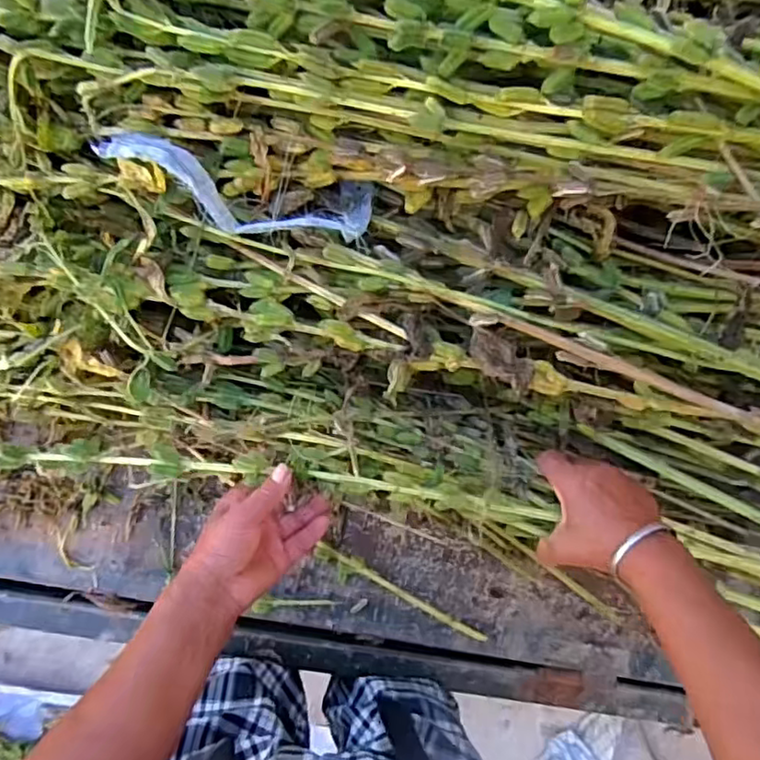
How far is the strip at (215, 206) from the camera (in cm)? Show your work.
Opposite edges: (91, 148), (371, 212)
Real size ~ 21.7 cm
Apparent size = sqrt((371 - 91)**2 + (212 - 148)**2) = 287 px
Focal length ~ 620 px
Distance from the camera = focal length * real size / apparent size = 620 * 21.7 / 287 = 46.9 cm
